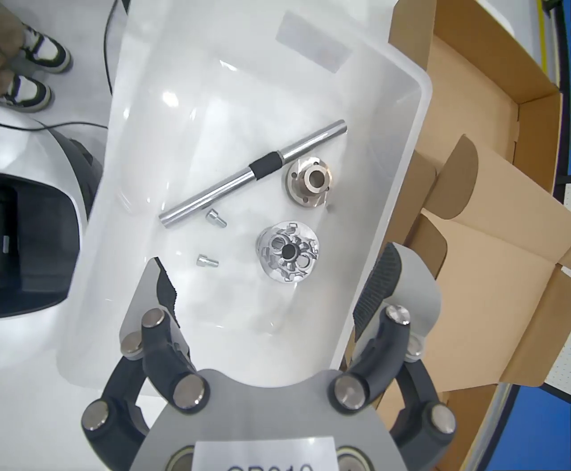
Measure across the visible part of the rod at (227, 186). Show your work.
True size ≈ 23.0 cm
Opposite edges: (162, 223), (344, 121)
Apparent size = √((344 − 162)² + (223 − 121)²) = 209 px
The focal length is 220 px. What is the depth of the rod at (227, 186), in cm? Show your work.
Depth = focal length × true size ÷ apparent size = 220 × 23.0 ÷ 209 = 24.2 cm
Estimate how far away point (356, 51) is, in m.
0.163
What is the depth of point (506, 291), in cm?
24.9
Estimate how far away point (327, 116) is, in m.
0.249
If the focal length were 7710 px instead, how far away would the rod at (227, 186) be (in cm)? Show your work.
Depth = focal length × true size ÷ apparent size = 7710 × 23.0 ÷ 209 = 848.5 cm
